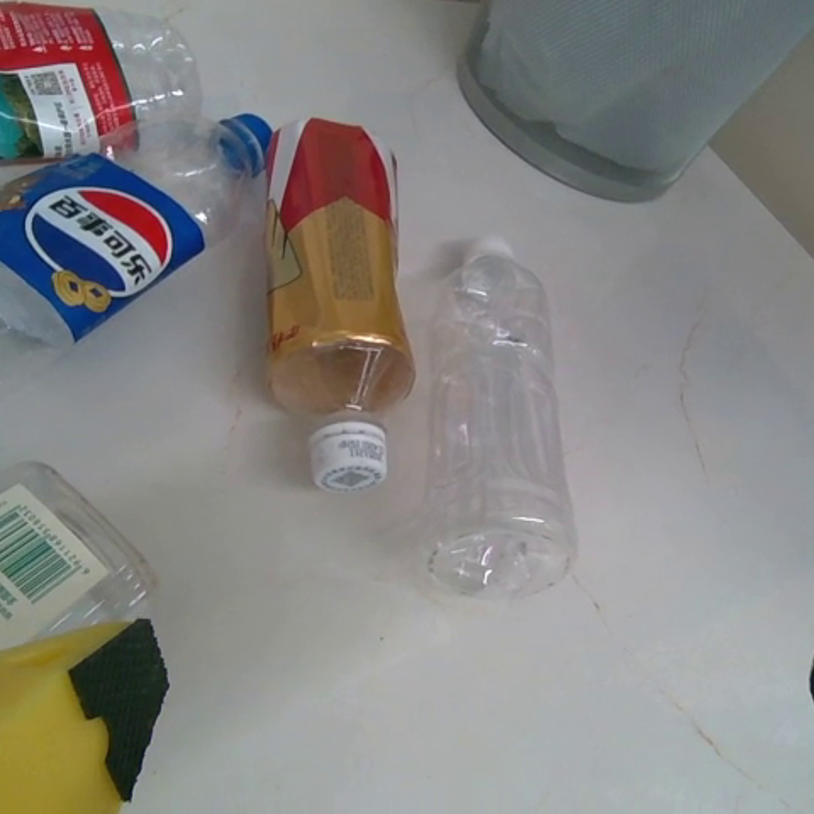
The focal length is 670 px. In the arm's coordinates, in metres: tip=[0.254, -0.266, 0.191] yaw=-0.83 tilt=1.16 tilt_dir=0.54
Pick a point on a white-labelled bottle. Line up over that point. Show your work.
White-labelled bottle: pixel (16, 567)
Spot straight below the gripper: (270, 810)
Error right in the picture: about -0.085 m
Error up in the picture: about 0.044 m
Picture right, in the arm's axes = (cos(yaw), sin(yaw)) = (cos(-0.83), sin(-0.83)) = (0.675, -0.738)
Picture up, in the arm's axes = (-sin(yaw), cos(yaw)) = (0.738, 0.675)
Move = error right * picture right + error up * picture up = -0.085 * (0.675, -0.738) + 0.044 * (0.738, 0.675) = (-0.025, 0.092) m
Target = tip + move = (0.254, -0.266) + (-0.025, 0.092) = (0.229, -0.174) m
Distance to move = sqrt((-0.025)^2 + 0.092^2) = 0.095 m
Lined up before moving (within 0.02 m)? 0.095 >= 0.02, so no
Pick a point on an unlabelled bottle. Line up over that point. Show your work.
Unlabelled bottle: pixel (502, 426)
Spot straight below the gripper: (270, 810)
Error right in the picture: about 0.062 m
Error up in the picture: about 0.138 m
Picture right, in the arm's axes = (cos(yaw), sin(yaw)) = (cos(-0.83), sin(-0.83)) = (0.675, -0.738)
Picture up, in the arm's axes = (-sin(yaw), cos(yaw)) = (0.738, 0.675)
Move = error right * picture right + error up * picture up = 0.062 * (0.675, -0.738) + 0.138 * (0.738, 0.675) = (0.144, 0.047) m
Target = tip + move = (0.254, -0.266) + (0.144, 0.047) = (0.398, -0.219) m
Distance to move = sqrt(0.144^2 + 0.047^2) = 0.151 m
Lined up before moving (within 0.02 m)? 0.151 >= 0.02, so no
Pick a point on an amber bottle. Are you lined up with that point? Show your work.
Amber bottle: pixel (334, 272)
Spot straight below the gripper: (270, 810)
Error right in the picture: about -0.018 m, ignoring height (the point only appears right of the landing spot because of the viewpoint)
Error up in the picture: about 0.186 m
Picture right, in the arm's axes = (cos(yaw), sin(yaw)) = (cos(-0.83), sin(-0.83)) = (0.675, -0.738)
Picture up, in the arm's axes = (-sin(yaw), cos(yaw)) = (0.738, 0.675)
Move = error right * picture right + error up * picture up = -0.018 * (0.675, -0.738) + 0.186 * (0.738, 0.675) = (0.125, 0.139) m
Target = tip + move = (0.254, -0.266) + (0.125, 0.139) = (0.379, -0.127) m
Distance to move = sqrt(0.125^2 + 0.139^2) = 0.187 m
Lined up (within 0.02 m)? 0.187 >= 0.02, so no
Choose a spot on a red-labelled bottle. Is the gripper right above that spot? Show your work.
Red-labelled bottle: pixel (56, 78)
Spot straight below the gripper: (270, 810)
Error right in the picture: about -0.157 m
Error up in the picture: about 0.278 m
Picture right, in the arm's axes = (cos(yaw), sin(yaw)) = (cos(-0.83), sin(-0.83)) = (0.675, -0.738)
Picture up, in the arm's axes = (-sin(yaw), cos(yaw)) = (0.738, 0.675)
Move = error right * picture right + error up * picture up = -0.157 * (0.675, -0.738) + 0.278 * (0.738, 0.675) = (0.099, 0.304) m
Target = tip + move = (0.254, -0.266) + (0.099, 0.304) = (0.353, 0.038) m
Distance to move = sqrt(0.099^2 + 0.304^2) = 0.320 m
Lined up (within 0.02 m)? 0.320 >= 0.02, so no
